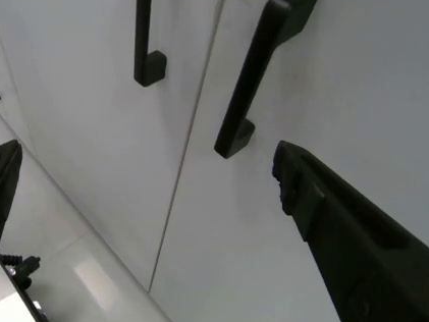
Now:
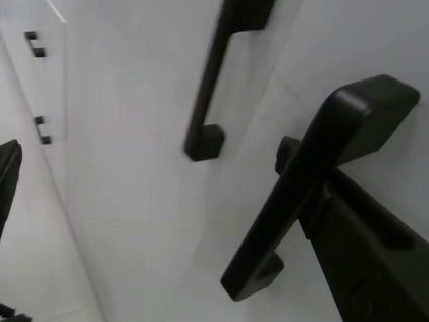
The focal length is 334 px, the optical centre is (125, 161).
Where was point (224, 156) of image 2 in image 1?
[169, 76]
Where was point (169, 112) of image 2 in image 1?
[113, 46]
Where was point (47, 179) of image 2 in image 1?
[7, 135]
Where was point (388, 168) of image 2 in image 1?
[283, 60]
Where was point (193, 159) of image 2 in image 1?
[143, 85]
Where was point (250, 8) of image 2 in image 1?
out of view
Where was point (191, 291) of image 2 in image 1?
[168, 191]
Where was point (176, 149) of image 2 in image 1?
[128, 78]
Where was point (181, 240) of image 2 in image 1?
[151, 153]
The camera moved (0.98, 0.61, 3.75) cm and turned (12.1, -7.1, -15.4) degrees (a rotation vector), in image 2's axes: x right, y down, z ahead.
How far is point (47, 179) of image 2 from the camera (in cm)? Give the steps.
Match in image 1: (7, 135)
Lens distortion: small
With the camera's turn undone = (7, 135) rotated by (-12.1, 7.1, 15.4) degrees = (53, 181)
Parallax in x = 53 − 47 = 6 px, too small to triangulate
Depth by eye ≈ 97.7 cm
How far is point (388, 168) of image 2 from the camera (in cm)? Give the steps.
Match in image 1: (283, 60)
Lens distortion: small
With the camera's turn undone = (283, 60) rotated by (-12.1, 7.1, 15.4) degrees = (345, 181)
Parallax in x = 345 − 388 = -43 px
Pixels from centre = 345 − 125 = 220 px
Depth = (focal length × move right − pixels from centre × move ahead) ÷ parallax = (334 × 0.98 − 220 × 3.75) ÷ (-43) = (327.32 − 825) ÷ (-43) = -497.68 ÷ (-43) = 11.6 cm
